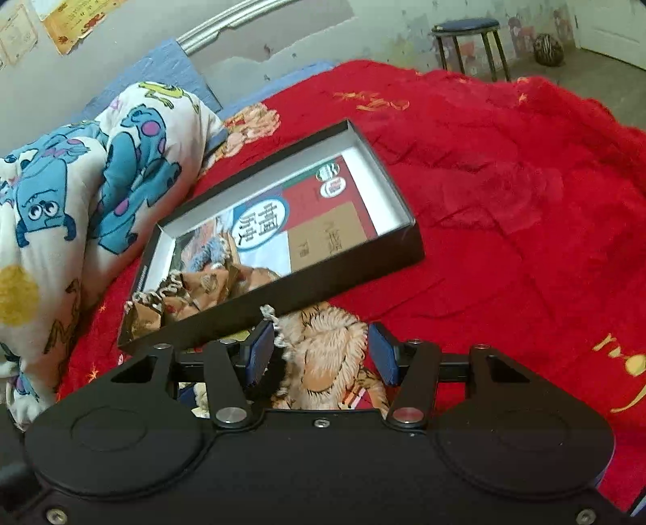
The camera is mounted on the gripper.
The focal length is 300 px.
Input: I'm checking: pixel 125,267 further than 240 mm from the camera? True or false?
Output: true
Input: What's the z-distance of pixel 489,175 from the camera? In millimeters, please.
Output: I'd say 237 mm.
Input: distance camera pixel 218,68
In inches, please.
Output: It's about 39.7 in away.
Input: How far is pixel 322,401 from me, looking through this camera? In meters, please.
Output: That's 0.183 m.
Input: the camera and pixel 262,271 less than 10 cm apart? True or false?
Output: false
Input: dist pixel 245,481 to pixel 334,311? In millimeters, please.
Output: Close to 191 mm.
